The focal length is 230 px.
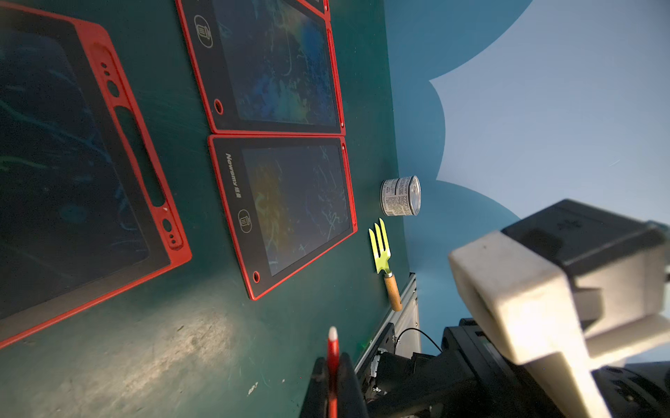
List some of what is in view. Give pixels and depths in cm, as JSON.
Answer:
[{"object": "red-framed writing tablet", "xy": [72, 180], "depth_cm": 12.9}]

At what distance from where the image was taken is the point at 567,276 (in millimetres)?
66

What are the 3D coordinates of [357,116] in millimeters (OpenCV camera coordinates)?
(45, -169, 395)

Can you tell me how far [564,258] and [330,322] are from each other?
0.300 m

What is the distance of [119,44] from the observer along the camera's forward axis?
14.5 cm

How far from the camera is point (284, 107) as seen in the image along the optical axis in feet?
0.844

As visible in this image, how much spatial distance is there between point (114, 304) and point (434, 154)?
22.60 inches

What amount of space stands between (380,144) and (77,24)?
42.5 cm

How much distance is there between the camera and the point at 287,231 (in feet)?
0.861

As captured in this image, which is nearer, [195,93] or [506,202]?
[195,93]

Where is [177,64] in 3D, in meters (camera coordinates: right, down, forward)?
(-0.112, -0.109, 0.171)

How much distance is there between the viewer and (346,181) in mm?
365

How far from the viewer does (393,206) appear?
0.461 m

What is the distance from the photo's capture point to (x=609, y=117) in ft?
1.351

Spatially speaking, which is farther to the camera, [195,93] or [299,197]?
[299,197]

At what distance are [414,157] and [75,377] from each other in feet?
1.933

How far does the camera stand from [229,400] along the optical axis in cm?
20.6

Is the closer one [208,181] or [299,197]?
[208,181]
